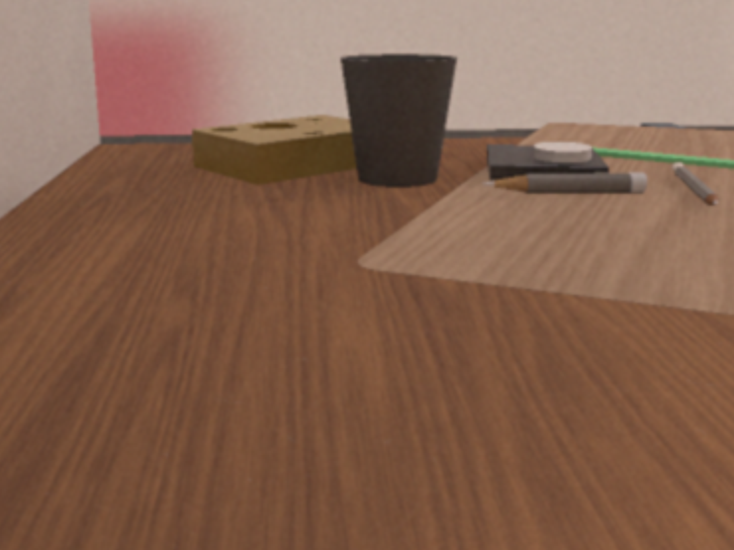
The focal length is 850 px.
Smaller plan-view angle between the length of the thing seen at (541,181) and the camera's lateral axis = 1°
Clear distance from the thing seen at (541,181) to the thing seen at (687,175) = 32 millimeters
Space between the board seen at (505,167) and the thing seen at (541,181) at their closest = 27 millimeters
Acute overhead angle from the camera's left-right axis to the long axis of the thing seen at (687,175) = 82°
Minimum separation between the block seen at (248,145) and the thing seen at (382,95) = 18 millimeters
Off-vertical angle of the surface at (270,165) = 0°
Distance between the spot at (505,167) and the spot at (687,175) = 132 millimeters
